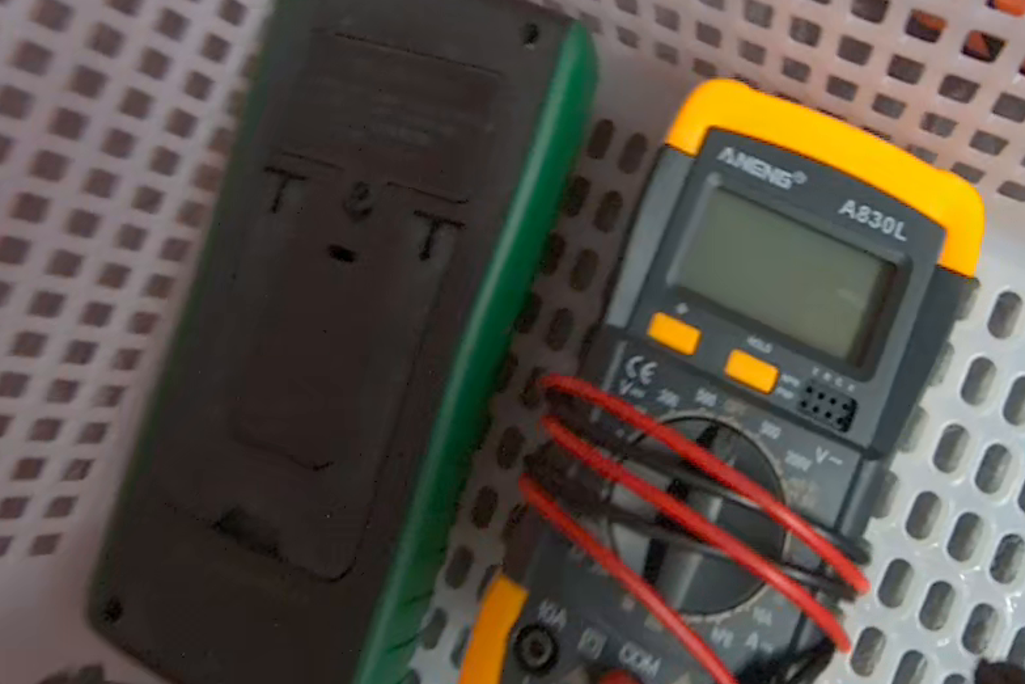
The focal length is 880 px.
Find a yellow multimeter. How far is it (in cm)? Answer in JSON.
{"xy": [796, 270], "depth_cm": 18.5}
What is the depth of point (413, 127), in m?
0.212
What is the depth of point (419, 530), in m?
0.198
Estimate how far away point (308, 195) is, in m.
0.215
